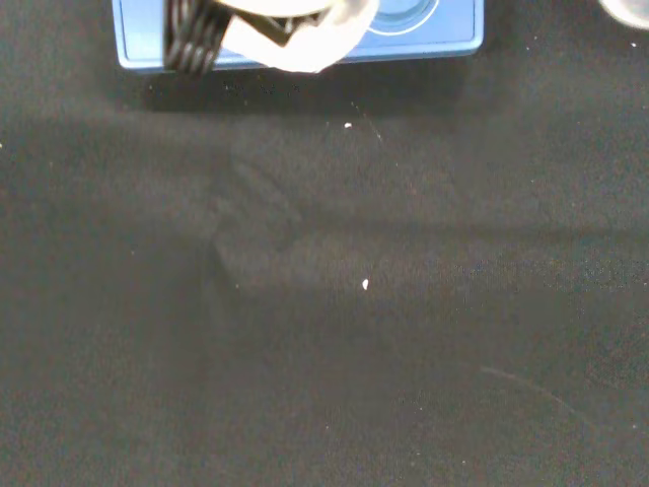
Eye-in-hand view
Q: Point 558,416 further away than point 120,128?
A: No.
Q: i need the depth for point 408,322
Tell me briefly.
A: 26.4 centimeters from the camera.
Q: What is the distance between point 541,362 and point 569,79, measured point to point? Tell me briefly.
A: Just about 12.7 centimeters.
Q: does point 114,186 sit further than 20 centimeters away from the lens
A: Yes.
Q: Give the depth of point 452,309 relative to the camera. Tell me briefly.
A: 26.3 centimeters.
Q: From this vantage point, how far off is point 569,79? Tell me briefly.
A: 28.2 centimeters or so.
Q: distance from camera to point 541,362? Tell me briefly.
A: Roughly 25.6 centimeters from the viewpoint.
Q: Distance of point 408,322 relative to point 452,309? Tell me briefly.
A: ~2.0 centimeters
